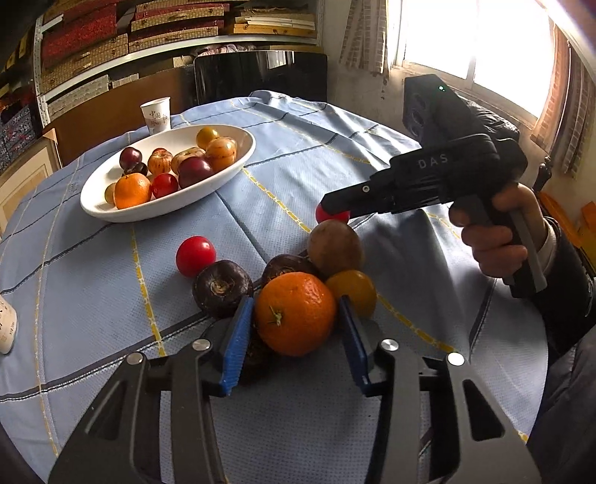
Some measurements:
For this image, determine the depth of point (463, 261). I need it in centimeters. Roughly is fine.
The camera sees point (463, 261) at a depth of 19 cm.
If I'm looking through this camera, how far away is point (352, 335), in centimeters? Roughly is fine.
Point (352, 335) has a depth from the camera of 9 cm.
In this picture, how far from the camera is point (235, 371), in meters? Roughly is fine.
From the viewpoint of this photo, point (235, 371) is 0.08 m away.
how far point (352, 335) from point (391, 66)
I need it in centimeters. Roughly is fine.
In the real scene, point (352, 335) and point (391, 66) are separated by 168 cm, point to point.
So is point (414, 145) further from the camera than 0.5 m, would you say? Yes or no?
no
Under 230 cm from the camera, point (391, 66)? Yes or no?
yes
